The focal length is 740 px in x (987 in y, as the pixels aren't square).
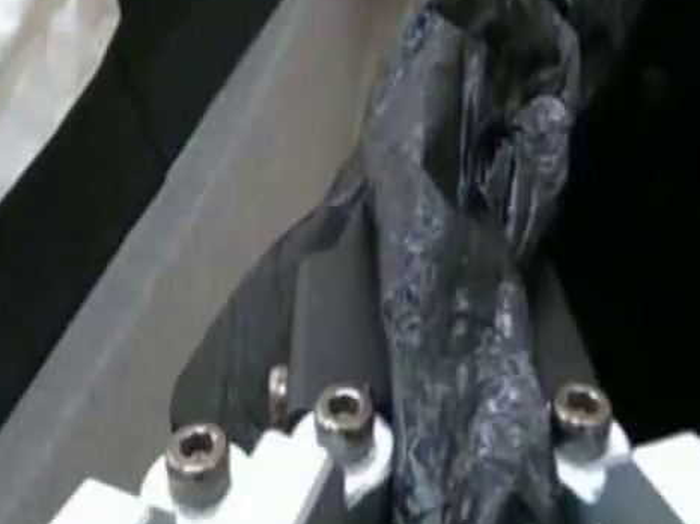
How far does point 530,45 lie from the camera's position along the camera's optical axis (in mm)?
129

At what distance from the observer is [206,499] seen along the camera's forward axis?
9.1cm

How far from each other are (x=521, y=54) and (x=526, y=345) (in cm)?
4.6

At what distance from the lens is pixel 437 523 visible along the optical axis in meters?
0.090

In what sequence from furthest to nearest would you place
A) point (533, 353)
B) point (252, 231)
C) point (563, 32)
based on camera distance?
point (252, 231)
point (563, 32)
point (533, 353)

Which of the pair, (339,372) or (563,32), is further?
(563,32)

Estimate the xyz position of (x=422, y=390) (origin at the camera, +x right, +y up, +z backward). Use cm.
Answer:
(1.0, -1.3, -9.8)

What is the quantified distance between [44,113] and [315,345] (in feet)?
1.177

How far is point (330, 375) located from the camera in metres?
0.103

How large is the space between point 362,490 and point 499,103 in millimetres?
59

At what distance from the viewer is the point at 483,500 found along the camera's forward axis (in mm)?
88

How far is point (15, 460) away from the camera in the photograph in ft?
1.410

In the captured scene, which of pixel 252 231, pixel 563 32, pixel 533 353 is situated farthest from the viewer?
pixel 252 231

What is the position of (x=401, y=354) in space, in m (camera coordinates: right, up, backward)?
(0.007, -0.009, -0.101)

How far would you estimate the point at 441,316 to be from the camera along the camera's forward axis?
103 millimetres

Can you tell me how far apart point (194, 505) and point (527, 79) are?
79 millimetres

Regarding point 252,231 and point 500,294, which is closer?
point 500,294

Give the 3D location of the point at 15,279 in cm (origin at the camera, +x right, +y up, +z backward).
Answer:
(-20.2, -0.8, -44.0)

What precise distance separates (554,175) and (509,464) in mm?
48

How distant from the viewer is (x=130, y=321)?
1.634 ft

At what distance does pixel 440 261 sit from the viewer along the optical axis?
0.107 meters

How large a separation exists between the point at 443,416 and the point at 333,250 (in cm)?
3.3
